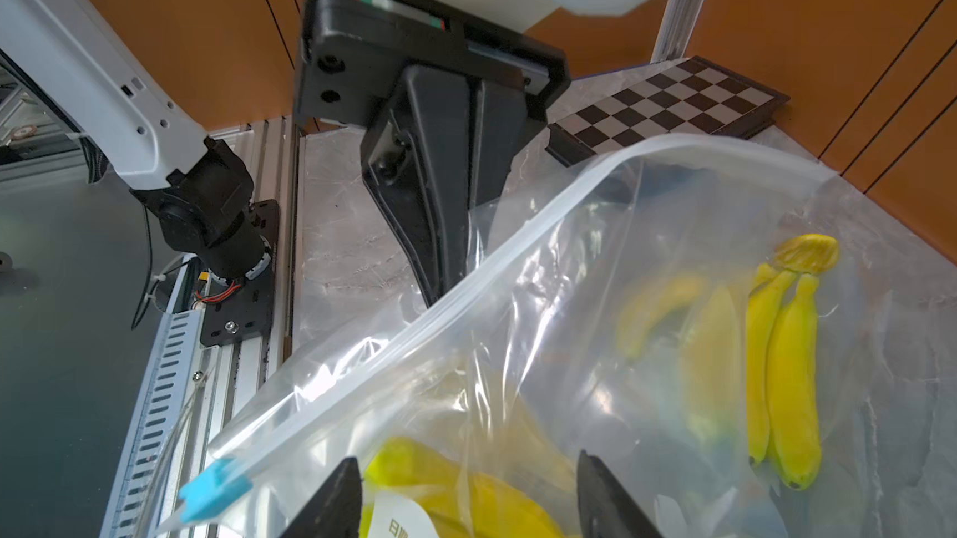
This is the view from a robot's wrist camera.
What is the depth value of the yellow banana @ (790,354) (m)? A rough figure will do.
about 0.32 m
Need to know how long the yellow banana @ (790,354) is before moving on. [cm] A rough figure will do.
about 15 cm
